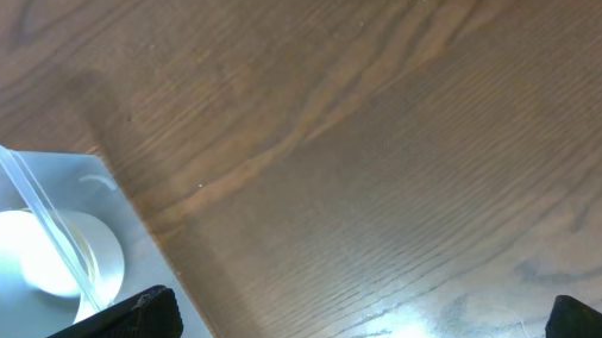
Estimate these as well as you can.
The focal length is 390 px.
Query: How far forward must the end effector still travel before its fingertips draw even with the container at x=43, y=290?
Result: 21.0cm
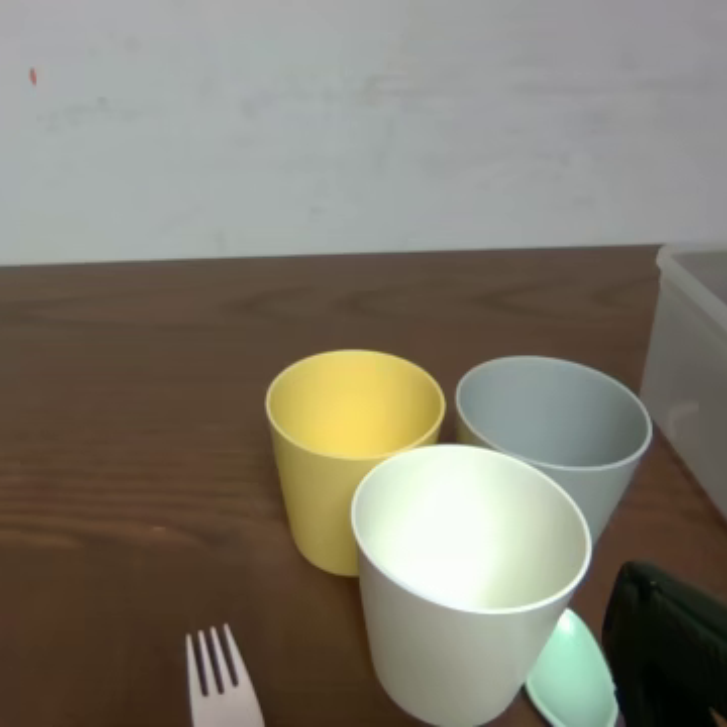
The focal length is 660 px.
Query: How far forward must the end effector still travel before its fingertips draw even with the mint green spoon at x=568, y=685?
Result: 9.5cm
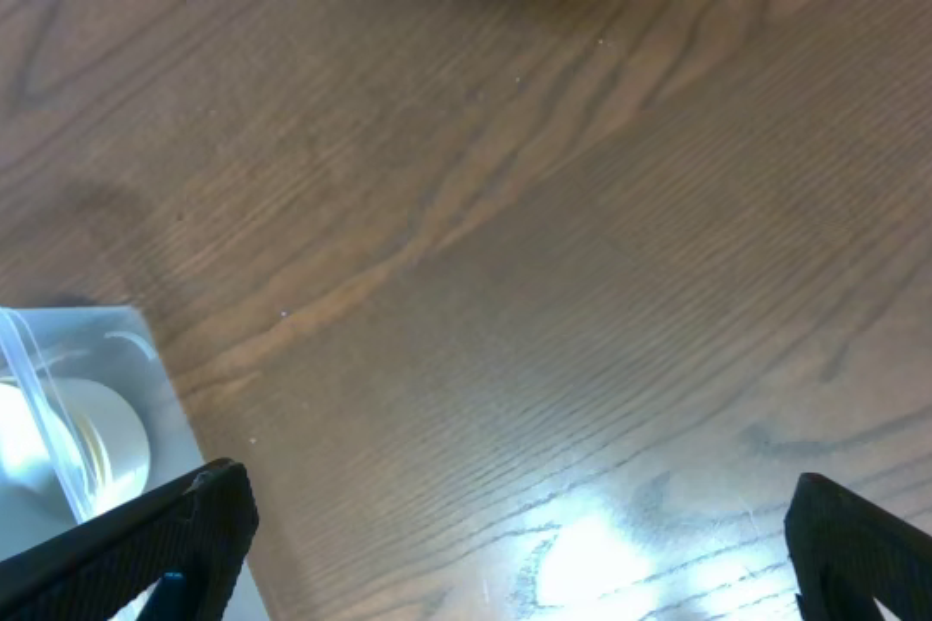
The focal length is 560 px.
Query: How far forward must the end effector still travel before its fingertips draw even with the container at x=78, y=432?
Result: 15.4cm
